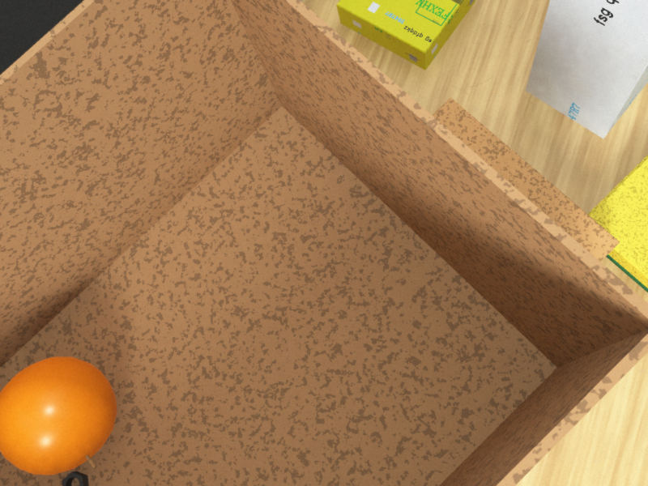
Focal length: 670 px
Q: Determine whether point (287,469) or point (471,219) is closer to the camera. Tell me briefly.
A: Point (471,219) is closest.
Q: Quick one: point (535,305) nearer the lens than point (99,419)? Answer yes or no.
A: Yes
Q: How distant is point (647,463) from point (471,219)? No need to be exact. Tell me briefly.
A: Close to 228 mm.
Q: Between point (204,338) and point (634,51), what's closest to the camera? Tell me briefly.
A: I'd say point (634,51).
